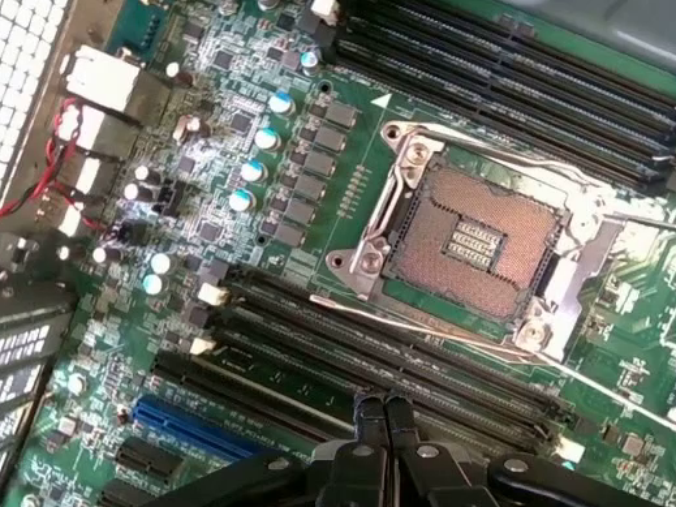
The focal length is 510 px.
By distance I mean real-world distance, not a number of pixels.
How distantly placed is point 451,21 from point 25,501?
270 millimetres

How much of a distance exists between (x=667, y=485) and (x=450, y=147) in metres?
0.162

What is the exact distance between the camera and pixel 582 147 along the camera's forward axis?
0.641 feet

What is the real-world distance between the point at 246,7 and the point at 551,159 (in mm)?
137

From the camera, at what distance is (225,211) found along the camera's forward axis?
0.212m

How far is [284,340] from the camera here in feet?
0.676

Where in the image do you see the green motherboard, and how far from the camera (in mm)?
[244,144], 211 mm

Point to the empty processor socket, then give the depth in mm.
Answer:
(477,237), 204 mm

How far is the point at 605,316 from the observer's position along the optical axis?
20.1 centimetres

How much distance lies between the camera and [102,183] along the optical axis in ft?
0.679

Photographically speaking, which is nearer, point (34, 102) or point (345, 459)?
point (345, 459)

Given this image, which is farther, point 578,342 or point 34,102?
point 578,342

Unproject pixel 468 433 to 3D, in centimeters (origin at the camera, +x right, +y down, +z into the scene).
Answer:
(5.3, 7.3, 20.4)

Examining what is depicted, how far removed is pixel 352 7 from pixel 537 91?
7.9 centimetres

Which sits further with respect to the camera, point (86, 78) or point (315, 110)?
point (315, 110)

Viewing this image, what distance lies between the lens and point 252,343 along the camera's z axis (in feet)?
0.689

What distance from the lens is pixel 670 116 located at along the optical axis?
0.633ft

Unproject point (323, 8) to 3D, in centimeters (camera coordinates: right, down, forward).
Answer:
(-0.5, -8.9, 18.8)

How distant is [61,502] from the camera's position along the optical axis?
221 mm
